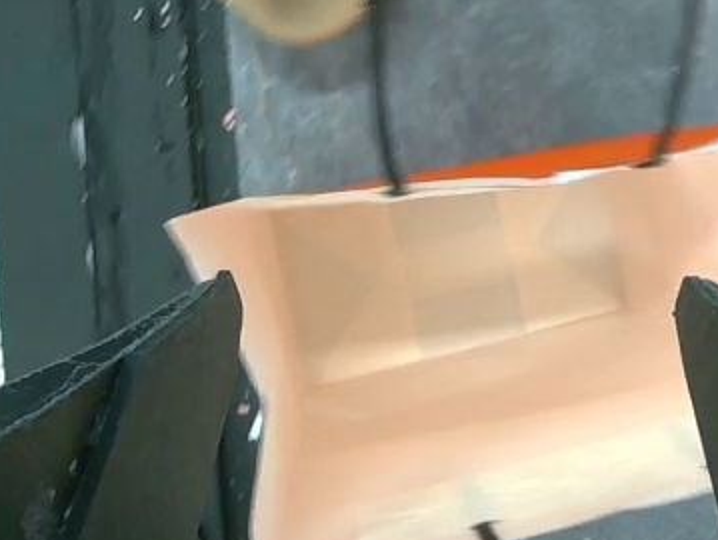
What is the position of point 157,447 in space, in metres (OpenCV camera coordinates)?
(-0.028, 0.024, 0.116)

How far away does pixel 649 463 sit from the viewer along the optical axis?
238 millimetres

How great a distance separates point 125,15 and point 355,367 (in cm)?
25.1

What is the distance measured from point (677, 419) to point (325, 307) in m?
0.271

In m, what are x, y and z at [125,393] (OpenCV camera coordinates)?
(-0.029, 0.015, 0.106)

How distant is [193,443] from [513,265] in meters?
0.382

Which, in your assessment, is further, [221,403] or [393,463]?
[393,463]

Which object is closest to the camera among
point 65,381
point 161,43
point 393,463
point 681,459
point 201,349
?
point 65,381

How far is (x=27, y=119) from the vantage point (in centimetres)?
47.2

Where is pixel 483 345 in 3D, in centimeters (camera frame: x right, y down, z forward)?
(7.8, 4.7, 49.4)

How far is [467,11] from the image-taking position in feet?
1.561

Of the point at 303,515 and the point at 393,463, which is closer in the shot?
the point at 303,515

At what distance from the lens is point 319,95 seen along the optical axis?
478 mm

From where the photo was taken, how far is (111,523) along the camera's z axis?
103 mm

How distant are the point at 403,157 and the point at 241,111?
10.1 cm

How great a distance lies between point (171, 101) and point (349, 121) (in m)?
0.105

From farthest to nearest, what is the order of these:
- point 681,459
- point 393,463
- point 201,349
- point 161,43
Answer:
point 161,43, point 393,463, point 681,459, point 201,349

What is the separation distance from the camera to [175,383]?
0.122 metres

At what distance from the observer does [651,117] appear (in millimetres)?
484

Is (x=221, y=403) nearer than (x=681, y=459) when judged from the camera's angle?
Yes

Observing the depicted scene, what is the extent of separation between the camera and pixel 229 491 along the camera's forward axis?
19.59 inches

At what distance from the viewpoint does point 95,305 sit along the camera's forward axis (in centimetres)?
48.2

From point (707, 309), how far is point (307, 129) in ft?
1.230
